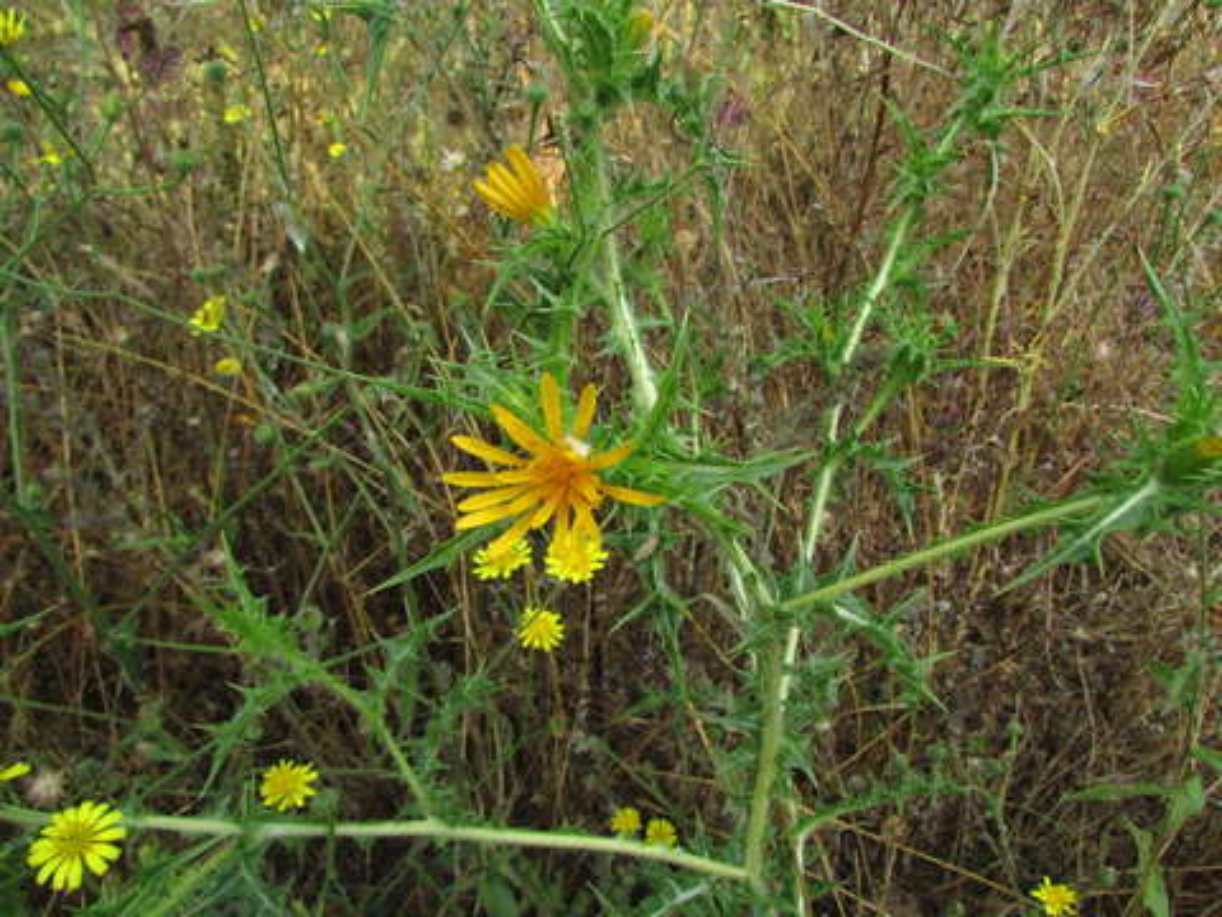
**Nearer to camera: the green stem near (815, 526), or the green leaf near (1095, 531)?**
the green leaf

